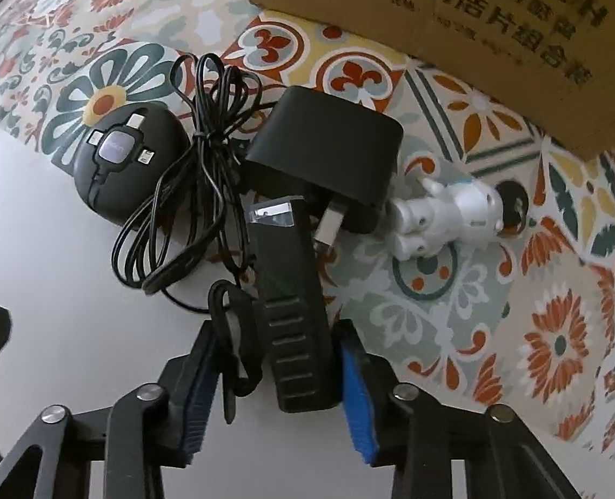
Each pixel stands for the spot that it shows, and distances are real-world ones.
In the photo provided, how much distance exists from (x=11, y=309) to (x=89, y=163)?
0.318ft

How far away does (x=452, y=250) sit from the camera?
5.39 inches

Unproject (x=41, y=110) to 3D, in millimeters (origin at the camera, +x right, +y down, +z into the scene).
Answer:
(-167, -89, 148)

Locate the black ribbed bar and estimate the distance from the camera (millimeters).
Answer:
[292,305], 104 millimeters

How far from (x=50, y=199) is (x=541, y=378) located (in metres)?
0.268

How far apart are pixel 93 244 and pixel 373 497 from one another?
0.564ft

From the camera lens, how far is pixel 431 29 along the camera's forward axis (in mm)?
131

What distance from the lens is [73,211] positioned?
13.5cm

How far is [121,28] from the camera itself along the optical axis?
0.531ft

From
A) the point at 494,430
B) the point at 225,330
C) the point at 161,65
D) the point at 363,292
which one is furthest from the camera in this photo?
the point at 161,65

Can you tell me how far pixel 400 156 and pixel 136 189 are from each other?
4.50 inches

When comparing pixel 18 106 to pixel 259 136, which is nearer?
pixel 259 136

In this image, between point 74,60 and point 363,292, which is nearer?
point 363,292

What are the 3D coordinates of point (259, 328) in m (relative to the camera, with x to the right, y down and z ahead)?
(-0.015, 0.026, 0.105)

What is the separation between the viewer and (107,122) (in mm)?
118

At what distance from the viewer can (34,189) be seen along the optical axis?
0.137 meters

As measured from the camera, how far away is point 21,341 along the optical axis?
0.121 m

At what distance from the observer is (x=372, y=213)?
0.374 feet
